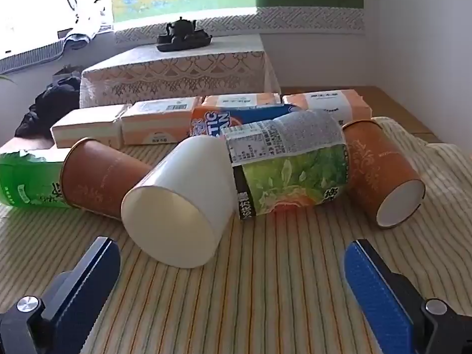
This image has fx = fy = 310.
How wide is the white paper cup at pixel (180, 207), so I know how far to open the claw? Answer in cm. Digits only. 7
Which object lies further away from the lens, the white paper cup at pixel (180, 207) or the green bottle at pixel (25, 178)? green bottle
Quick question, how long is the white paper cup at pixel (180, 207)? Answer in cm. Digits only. 9
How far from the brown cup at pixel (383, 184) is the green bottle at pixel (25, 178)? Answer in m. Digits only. 0.34
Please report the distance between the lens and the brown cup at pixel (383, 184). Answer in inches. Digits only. 9
